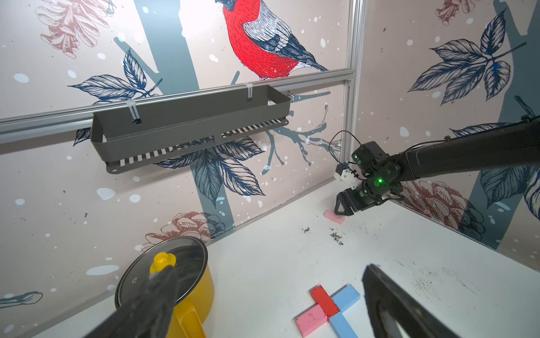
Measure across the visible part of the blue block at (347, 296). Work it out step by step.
Real size: about 5.6 cm
Endpoints: (336, 305), (356, 290)
Size in pixels = sqrt((356 - 336)^2 + (305 - 290)^2) = 25 px
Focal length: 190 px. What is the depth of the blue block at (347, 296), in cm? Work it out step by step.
Distance from the camera = focal length * real size / size in pixels = 190 * 5.6 / 25 = 42.6 cm
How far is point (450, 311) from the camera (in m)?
0.388
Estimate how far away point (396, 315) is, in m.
0.072
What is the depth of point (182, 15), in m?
0.444
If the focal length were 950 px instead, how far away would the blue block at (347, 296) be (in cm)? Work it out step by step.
Distance from the camera = focal length * real size / size in pixels = 950 * 5.6 / 25 = 212.8 cm
